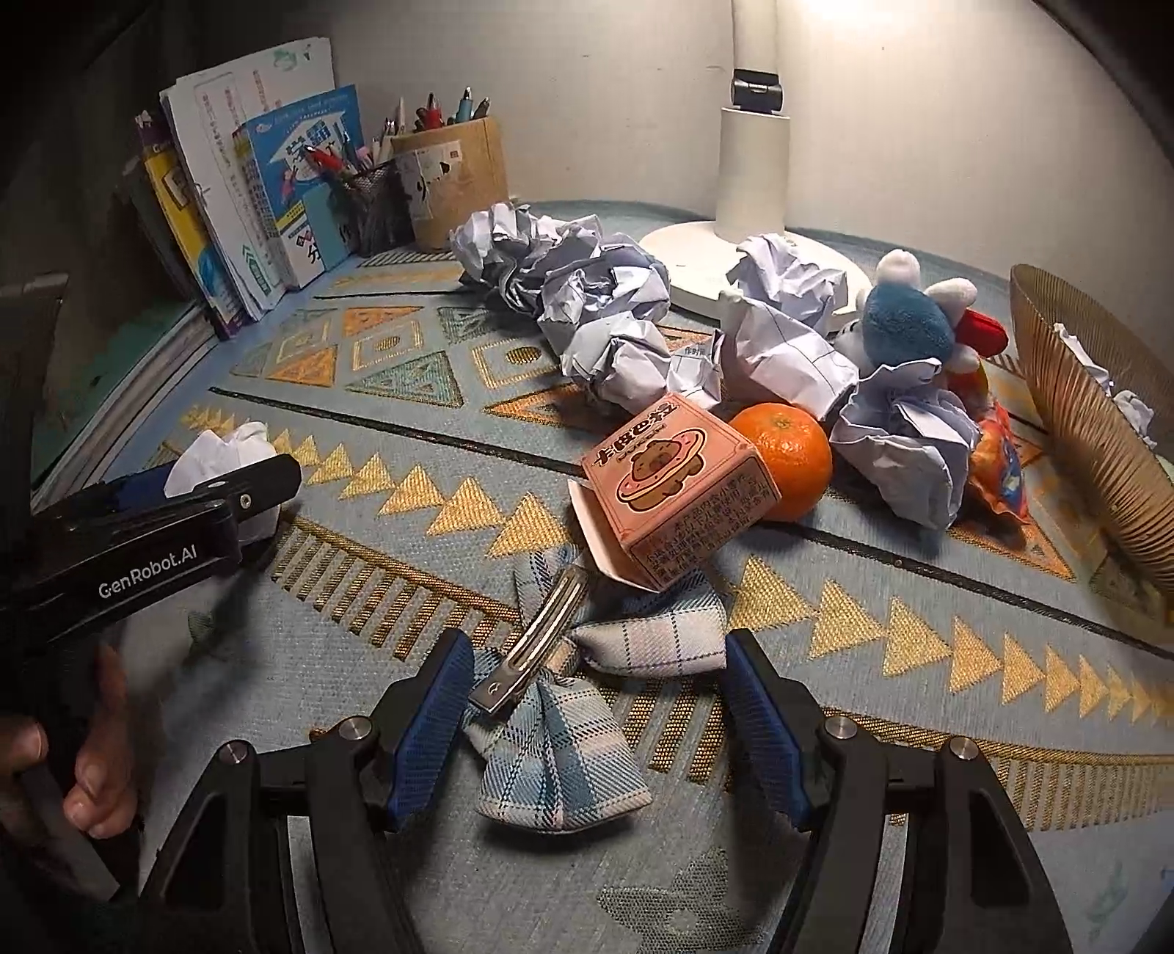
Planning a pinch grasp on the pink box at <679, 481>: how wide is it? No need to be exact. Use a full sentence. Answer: In reality, the pink box at <679, 481> is 2 inches wide.
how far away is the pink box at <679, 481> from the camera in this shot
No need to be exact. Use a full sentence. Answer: In this image, the depth of the pink box at <679, 481> is roughly 4 inches.
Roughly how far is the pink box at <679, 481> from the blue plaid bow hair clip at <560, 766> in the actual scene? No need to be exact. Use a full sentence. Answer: From the pink box at <679, 481> to the blue plaid bow hair clip at <560, 766> it is 3 inches.
